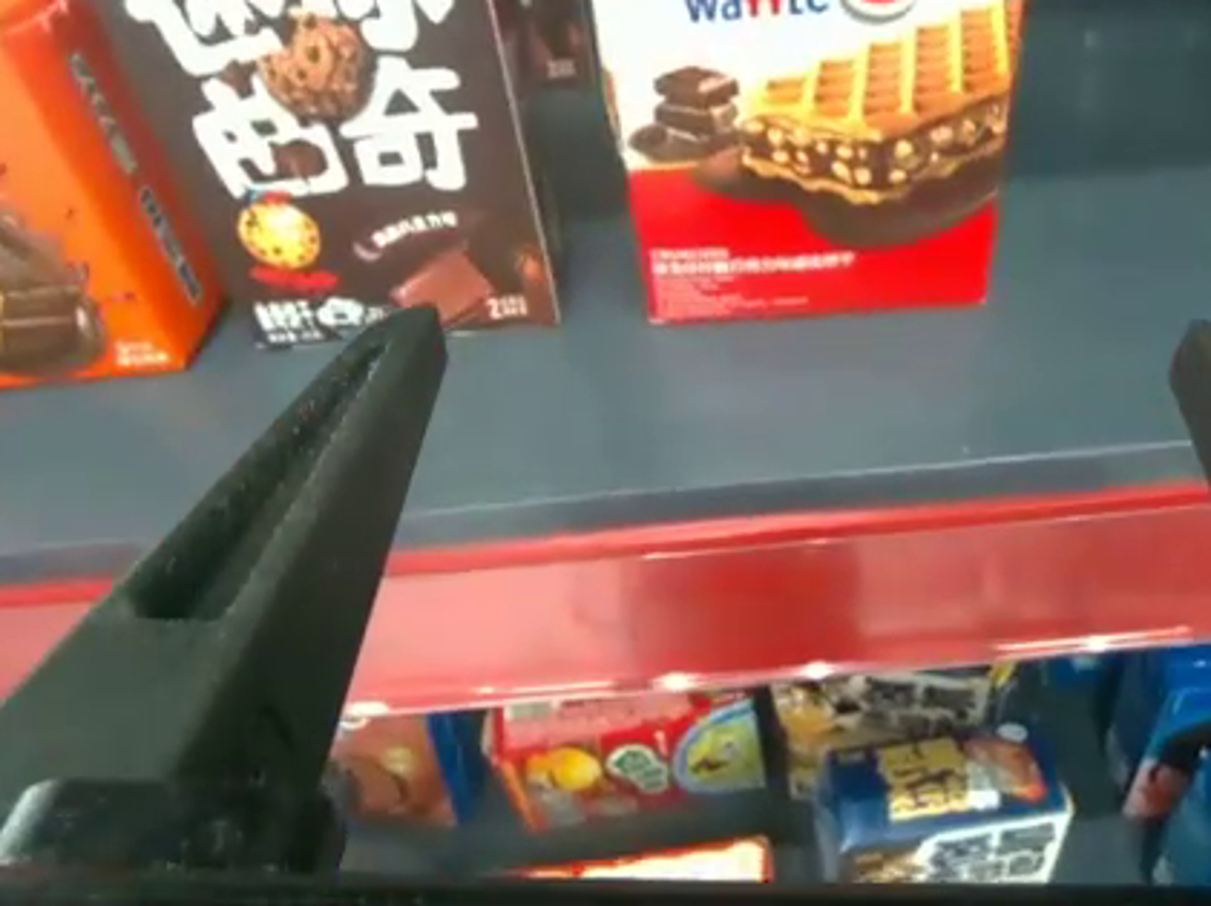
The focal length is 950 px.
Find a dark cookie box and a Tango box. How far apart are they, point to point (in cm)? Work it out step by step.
Dark cookie box: pixel (306, 104), depth ≈ 22.7 cm
Tango box: pixel (818, 70), depth ≈ 22.4 cm
Difference in the image plane ≈ 12.4 cm
Depth difference = 22.7 - 22.4 = 0.3 cm
Total distance = √(difference in the image plane² + depth difference²) = √(12.4² + 0.3²) = 12.4 cm
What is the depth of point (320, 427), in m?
0.10
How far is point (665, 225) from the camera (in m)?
0.25
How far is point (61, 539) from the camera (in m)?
0.22
